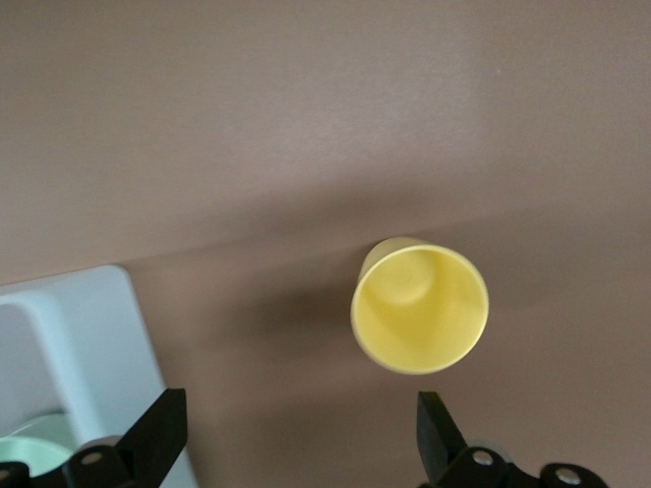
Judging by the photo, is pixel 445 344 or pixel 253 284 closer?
pixel 445 344

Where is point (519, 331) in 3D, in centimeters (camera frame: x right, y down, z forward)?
(15.2, 6.7, 31.3)

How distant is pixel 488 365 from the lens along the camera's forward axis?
0.319 meters

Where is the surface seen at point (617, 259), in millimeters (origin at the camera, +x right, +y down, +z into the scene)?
(221, 9, 299)

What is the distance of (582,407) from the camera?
1.070 ft

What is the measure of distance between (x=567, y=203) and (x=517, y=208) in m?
0.037

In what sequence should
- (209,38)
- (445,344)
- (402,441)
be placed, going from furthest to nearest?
1. (402,441)
2. (209,38)
3. (445,344)

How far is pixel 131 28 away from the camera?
269 millimetres

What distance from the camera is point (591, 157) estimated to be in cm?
28.3

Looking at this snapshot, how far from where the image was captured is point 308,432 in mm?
334

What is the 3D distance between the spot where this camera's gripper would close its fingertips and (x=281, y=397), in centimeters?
17.7

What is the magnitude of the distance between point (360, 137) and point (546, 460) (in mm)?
315

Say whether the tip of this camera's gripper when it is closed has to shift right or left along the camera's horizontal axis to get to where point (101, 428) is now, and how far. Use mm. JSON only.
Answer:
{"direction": "left", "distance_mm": 123}

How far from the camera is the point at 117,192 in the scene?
0.292 metres

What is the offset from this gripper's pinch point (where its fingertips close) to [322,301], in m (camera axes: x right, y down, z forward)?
(0.006, -0.021, 0.145)

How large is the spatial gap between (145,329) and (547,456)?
14.00 inches

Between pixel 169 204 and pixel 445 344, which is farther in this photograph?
pixel 169 204

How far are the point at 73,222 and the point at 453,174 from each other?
287 millimetres

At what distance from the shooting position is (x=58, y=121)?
28.2 cm

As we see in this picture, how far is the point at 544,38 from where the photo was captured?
0.267 meters

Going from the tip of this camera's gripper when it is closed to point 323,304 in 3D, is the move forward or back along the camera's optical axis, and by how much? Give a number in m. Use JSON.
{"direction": "forward", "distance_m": 0.145}

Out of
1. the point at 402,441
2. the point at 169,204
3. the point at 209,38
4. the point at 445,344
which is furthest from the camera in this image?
the point at 402,441

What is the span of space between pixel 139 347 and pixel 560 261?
12.84 inches

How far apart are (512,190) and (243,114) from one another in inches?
7.98

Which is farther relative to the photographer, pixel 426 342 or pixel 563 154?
pixel 563 154

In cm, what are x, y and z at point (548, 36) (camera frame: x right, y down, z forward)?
(15.0, -14.5, 26.7)

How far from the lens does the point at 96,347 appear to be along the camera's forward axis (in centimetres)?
24.1
